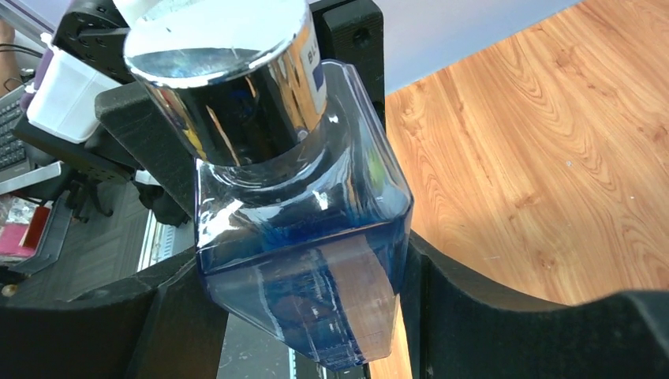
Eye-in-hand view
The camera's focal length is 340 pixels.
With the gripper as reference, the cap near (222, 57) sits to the left.
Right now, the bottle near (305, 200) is 6.7 centimeters from the gripper tips.
